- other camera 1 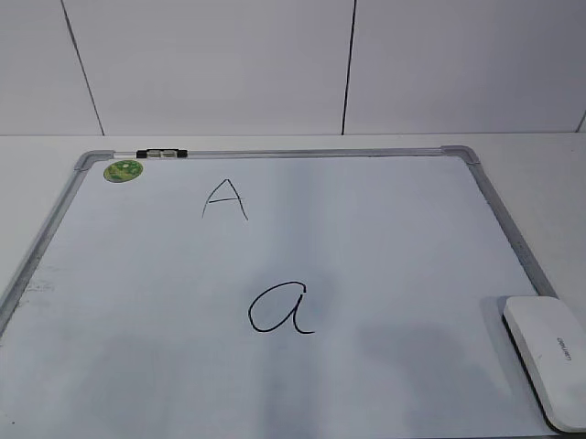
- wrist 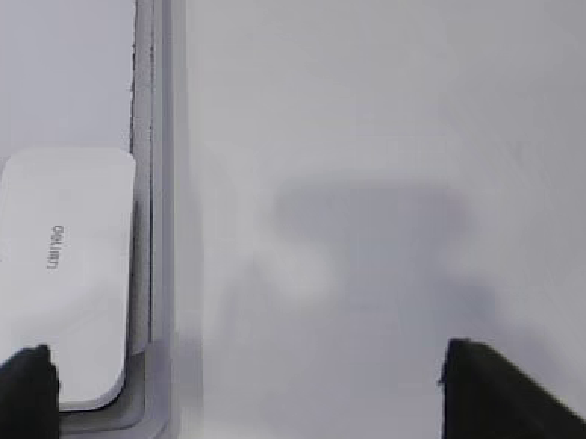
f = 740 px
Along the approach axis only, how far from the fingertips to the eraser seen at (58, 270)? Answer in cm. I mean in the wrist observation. 17.5 cm
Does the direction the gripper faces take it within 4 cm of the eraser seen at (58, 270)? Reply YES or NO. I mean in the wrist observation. NO
